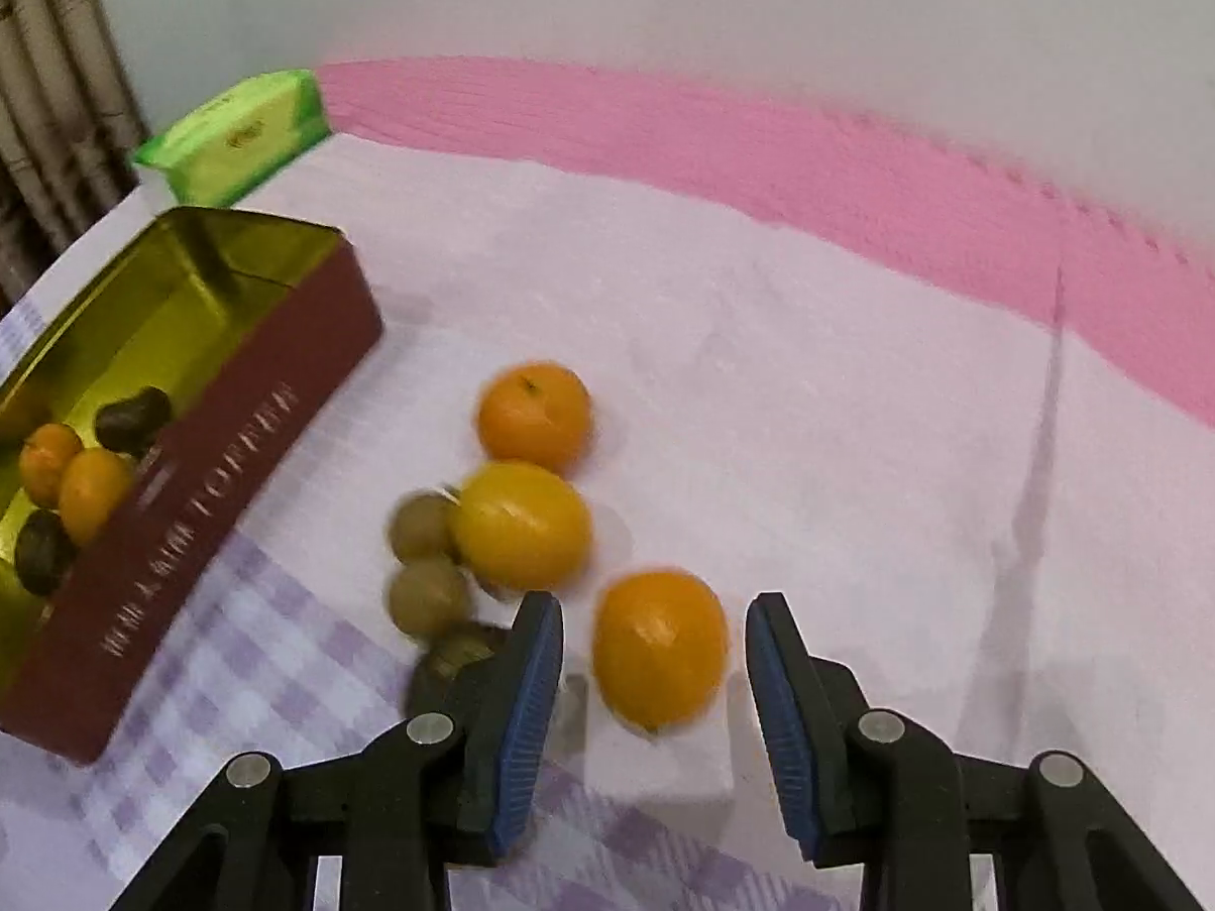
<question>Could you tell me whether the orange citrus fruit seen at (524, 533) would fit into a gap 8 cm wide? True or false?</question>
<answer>True.</answer>
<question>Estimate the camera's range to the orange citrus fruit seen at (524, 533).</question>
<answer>Relative to the camera, the orange citrus fruit seen at (524, 533) sits at a depth of 16.0 cm.</answer>
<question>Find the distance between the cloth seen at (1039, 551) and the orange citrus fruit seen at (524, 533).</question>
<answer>The 3D distance between the cloth seen at (1039, 551) and the orange citrus fruit seen at (524, 533) comes to 16.4 cm.</answer>
